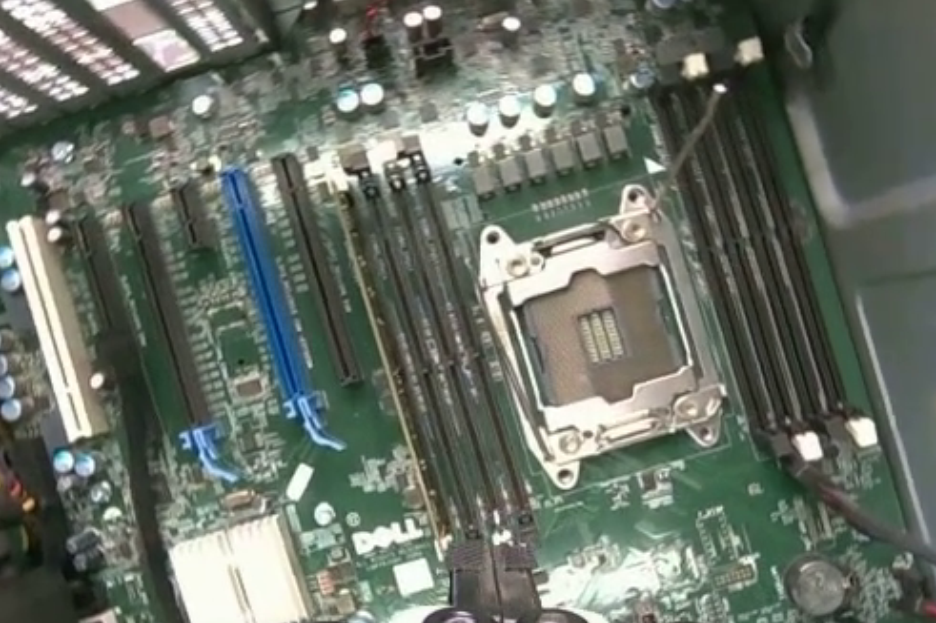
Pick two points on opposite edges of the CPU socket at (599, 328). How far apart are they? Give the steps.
Physical size ≈ 8.4 cm
Opposite edges: (569, 228), (633, 442)
Size in the image = sqrt((633 - 569)^2 + (442 - 228)^2) = 223 px
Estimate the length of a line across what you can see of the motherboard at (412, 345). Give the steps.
Physical size ≈ 31.0 cm
Opposite edges: (49, 449), (819, 229)
Size in the image = sqrt((819 - 49)^2 + (449 - 229)^2) = 801 px
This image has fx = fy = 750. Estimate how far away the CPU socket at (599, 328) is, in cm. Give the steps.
Depth = focal length * physical size / size in the image = 750 * 8.4 / 223 = 28.3 cm
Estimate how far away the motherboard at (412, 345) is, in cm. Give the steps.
Depth = focal length * physical size / size in the image = 750 * 31.0 / 801 = 29.0 cm
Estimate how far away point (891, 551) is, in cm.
28.6
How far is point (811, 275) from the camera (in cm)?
28.5
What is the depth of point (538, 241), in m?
0.28
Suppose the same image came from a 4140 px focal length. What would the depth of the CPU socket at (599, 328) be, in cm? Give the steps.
Depth = focal length * physical size / size in the image = 4140 * 8.4 / 223 = 155.9 cm
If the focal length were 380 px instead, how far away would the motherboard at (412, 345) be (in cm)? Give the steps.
Depth = focal length * physical size / size in the image = 380 * 31.0 / 801 = 14.7 cm
